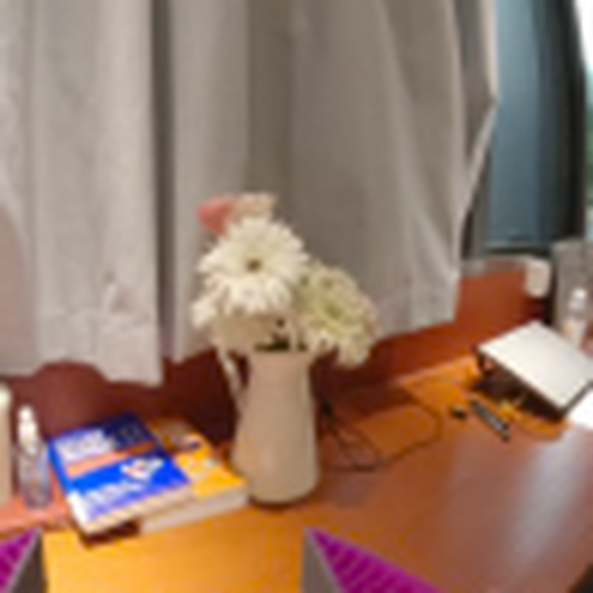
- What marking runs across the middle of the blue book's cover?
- An orange band
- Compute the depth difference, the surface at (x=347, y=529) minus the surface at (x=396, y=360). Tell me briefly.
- My estimate is -48.2 centimetres.
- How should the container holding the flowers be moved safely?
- Grip its body firmly and keep it upright so it doesn't tip over.
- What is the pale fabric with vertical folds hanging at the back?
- A curtain
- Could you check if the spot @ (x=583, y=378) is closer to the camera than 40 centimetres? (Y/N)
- N.
